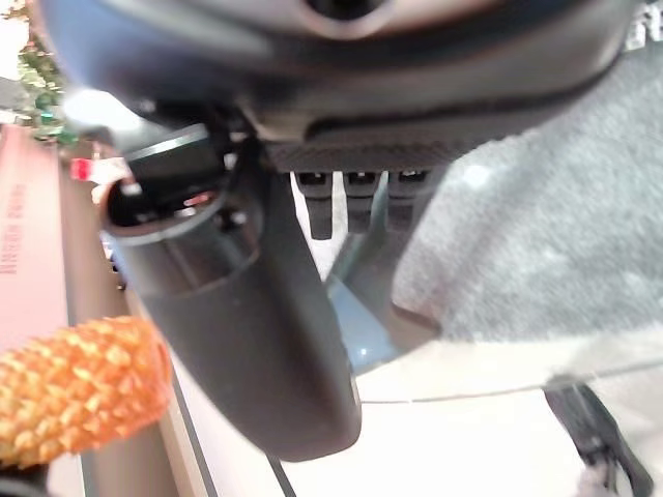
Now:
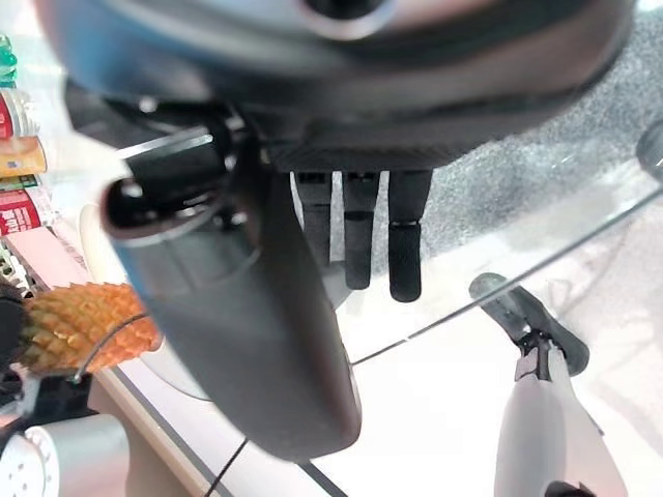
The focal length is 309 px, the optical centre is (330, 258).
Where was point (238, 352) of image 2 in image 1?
on the gripper
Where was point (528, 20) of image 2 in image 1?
on the gripper
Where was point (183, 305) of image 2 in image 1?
on the gripper
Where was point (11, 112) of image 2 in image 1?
hidden
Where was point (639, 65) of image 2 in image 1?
out of view
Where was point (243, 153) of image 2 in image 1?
on the gripper
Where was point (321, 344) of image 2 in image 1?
on the gripper
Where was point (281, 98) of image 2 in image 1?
on the gripper
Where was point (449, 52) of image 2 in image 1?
on the gripper
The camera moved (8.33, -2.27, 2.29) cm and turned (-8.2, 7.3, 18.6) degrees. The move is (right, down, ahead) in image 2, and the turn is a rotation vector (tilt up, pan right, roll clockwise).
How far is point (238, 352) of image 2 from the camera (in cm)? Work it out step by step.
Same point in image 1: it moves with the camera, so can't triangulate
Depth ≈ 5.3 cm
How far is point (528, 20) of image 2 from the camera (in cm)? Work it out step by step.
Same point in image 1: it moves with the camera, so can't triangulate
Depth ≈ 4.0 cm
